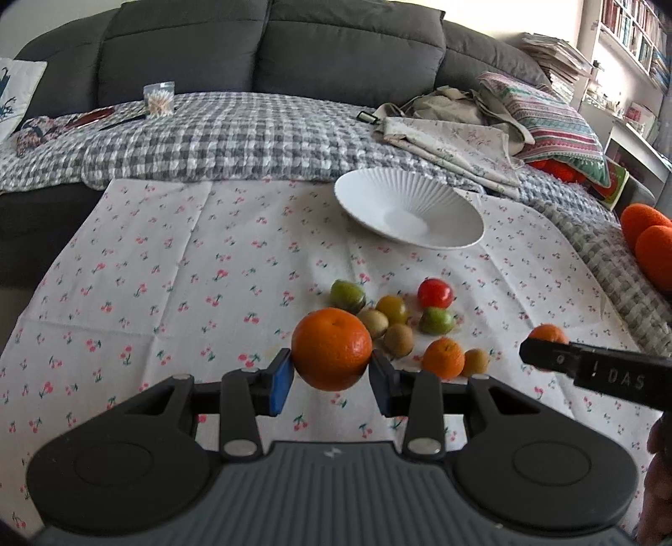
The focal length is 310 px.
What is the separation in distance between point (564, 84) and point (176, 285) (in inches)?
61.71

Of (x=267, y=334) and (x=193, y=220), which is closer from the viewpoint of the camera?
(x=267, y=334)

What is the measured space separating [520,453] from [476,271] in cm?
36.3

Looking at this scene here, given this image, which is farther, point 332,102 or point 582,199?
point 332,102

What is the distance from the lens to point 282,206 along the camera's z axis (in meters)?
0.42

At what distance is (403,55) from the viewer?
77.8cm

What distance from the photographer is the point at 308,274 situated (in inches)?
12.94

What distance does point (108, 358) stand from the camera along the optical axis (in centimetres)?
21.7

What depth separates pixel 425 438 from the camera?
2.47 inches

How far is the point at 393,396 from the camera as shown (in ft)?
0.32

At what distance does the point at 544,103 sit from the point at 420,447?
0.97m

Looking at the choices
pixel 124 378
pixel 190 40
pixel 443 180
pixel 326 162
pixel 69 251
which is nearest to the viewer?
pixel 124 378

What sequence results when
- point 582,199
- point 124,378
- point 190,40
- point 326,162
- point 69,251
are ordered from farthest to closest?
point 190,40 > point 582,199 > point 326,162 > point 69,251 > point 124,378

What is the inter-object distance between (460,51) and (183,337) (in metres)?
1.19

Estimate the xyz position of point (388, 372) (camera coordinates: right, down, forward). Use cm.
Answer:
(2.1, 3.3, 11.0)

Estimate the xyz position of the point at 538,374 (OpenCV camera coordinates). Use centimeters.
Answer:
(21.4, 9.5, 26.2)

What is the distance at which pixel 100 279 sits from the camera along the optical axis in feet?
0.91

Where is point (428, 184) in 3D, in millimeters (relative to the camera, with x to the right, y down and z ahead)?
(157, -158, 474)

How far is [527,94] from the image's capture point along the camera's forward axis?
63.2 centimetres

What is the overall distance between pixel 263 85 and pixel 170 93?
14.81 inches

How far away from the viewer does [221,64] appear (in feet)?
2.45

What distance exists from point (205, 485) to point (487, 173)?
0.65m

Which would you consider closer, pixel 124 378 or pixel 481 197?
pixel 124 378
